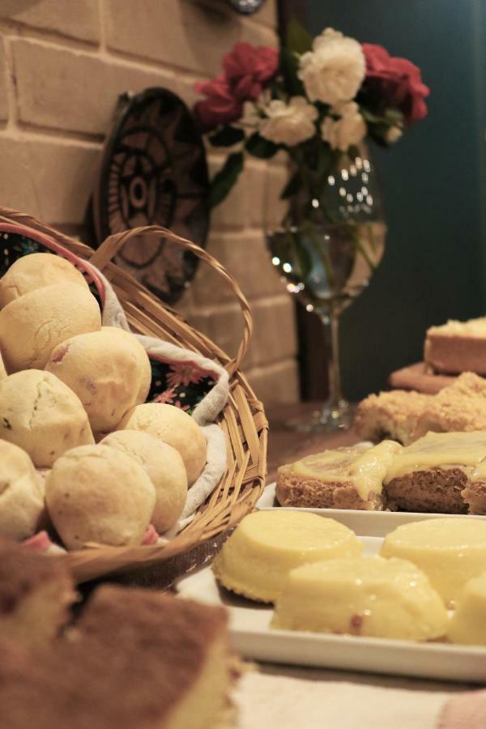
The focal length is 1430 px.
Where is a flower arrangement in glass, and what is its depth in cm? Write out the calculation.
Position in the image: (321, 160)
Edge pixels: (295, 21), (343, 426)
Size in the image = √((343 − 295)² + (426 − 21)²) = 408 px
Actual size ≈ 31.8 cm
Depth = focal length × actual size / size in the image = 1430 × 31.8 / 408 = 111.5 cm
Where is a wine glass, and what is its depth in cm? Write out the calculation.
Position in the image: (331, 260)
Edge pixels: (321, 428), (341, 158)
Size in the image = √((341 − 321)² + (428 − 158)²) = 271 px
Actual size ≈ 21.1 cm
Depth = focal length × actual size / size in the image = 1430 × 21.1 / 271 = 111.3 cm
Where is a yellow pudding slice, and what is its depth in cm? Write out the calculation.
Position in the image: (362, 599)
Edge pixels: (279, 594), (443, 604)
Size in the image = √((443 − 279)² + (604 − 594)²) = 164 px
Actual size ≈ 7.3 cm
Depth = focal length × actual size / size in the image = 1430 × 7.3 / 164 = 63.7 cm
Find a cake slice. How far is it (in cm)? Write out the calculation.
Position in the image: (337, 478)
Edge pixels: (277, 491), (400, 449)
Size in the image = √((400 − 277)² + (491 − 449)²) = 130 px
Actual size ≈ 7.4 cm
Depth = focal length × actual size / size in the image = 1430 × 7.4 / 130 = 81.4 cm
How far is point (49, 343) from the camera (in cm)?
73.9
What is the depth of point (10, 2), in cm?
94.5
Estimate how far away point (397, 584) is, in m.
0.637
